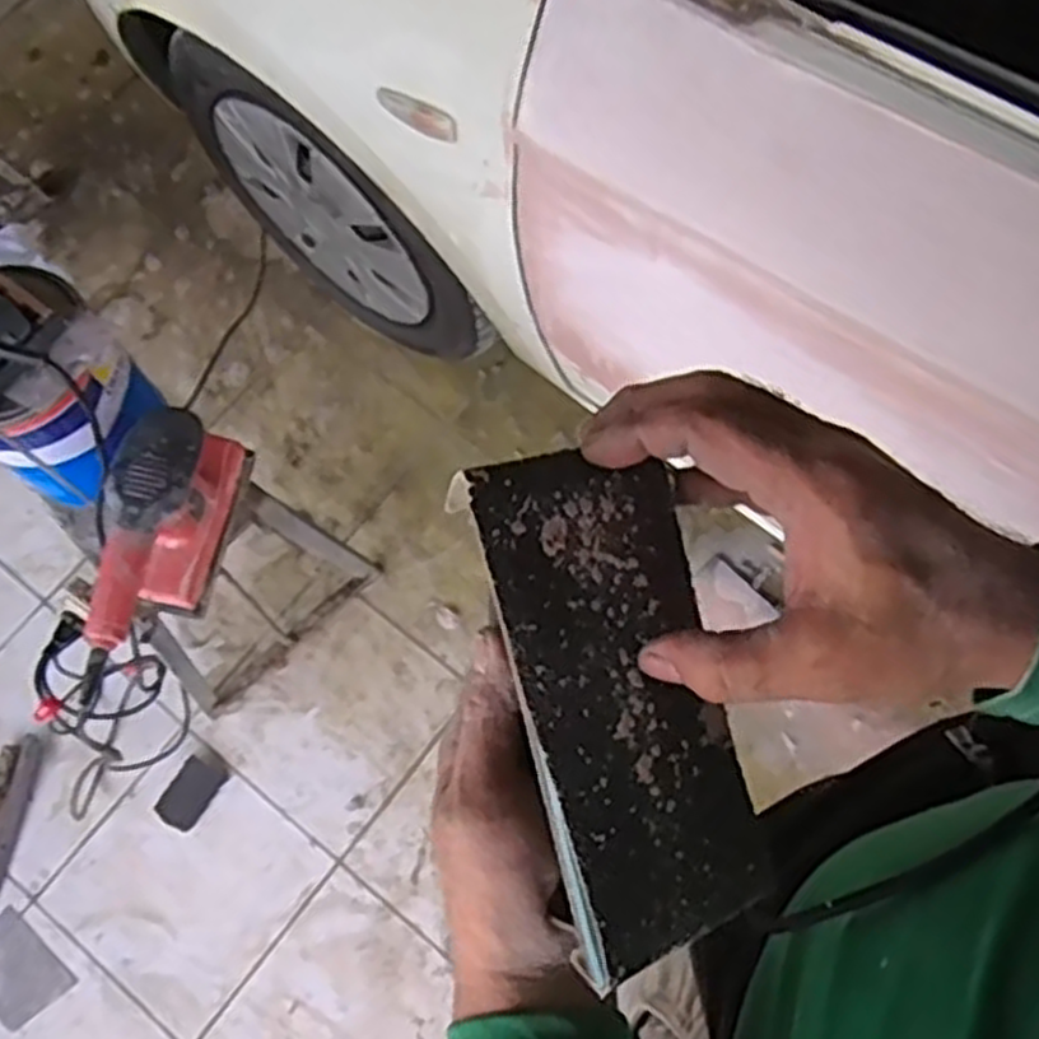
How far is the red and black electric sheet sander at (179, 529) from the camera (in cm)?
95.6
